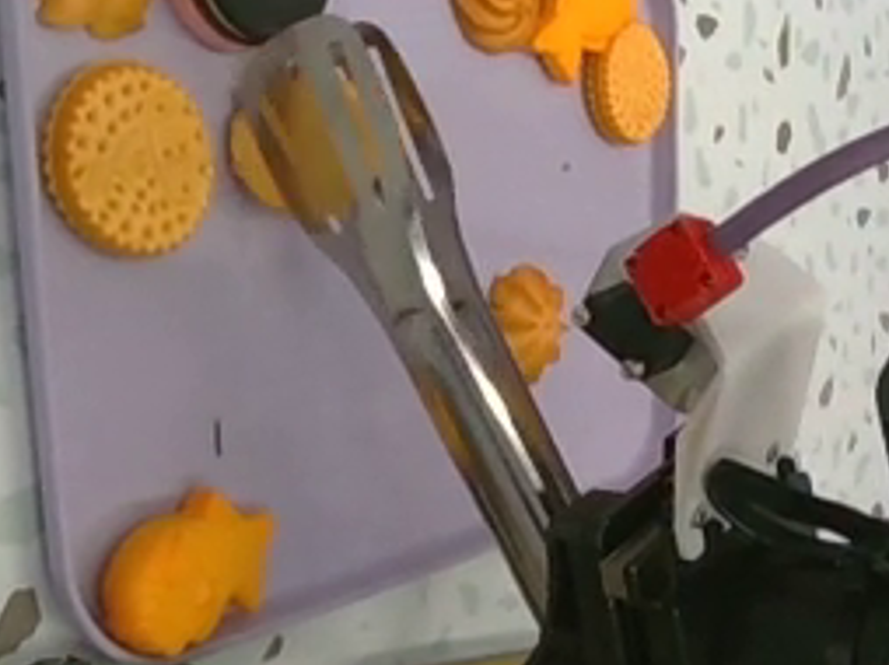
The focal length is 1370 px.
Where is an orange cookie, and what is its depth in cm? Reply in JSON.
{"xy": [131, 148], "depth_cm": 34.2}
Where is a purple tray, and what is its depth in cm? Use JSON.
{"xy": [225, 365], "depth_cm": 38.8}
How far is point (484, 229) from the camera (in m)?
0.480
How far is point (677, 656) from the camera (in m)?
0.330
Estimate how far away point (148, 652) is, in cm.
35.4
